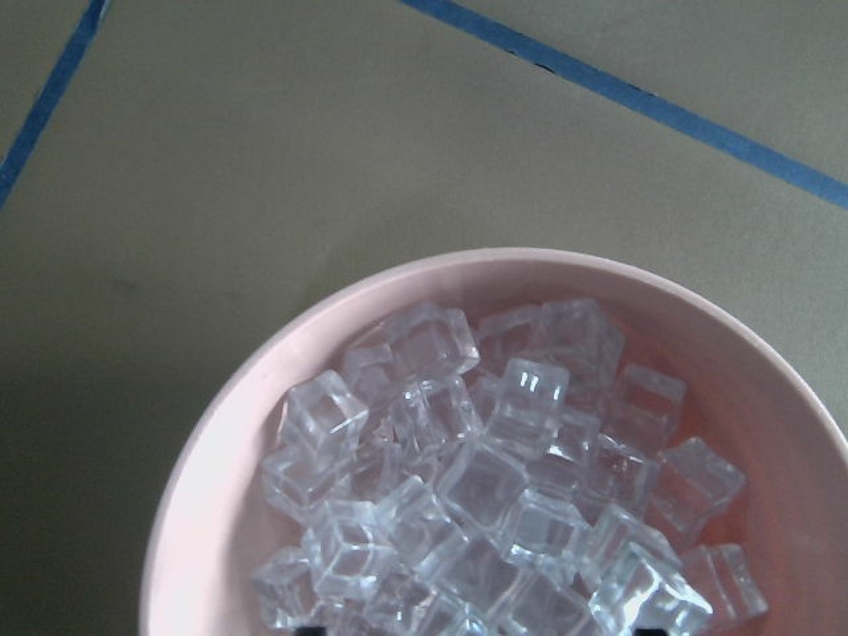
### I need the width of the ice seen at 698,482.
33 mm

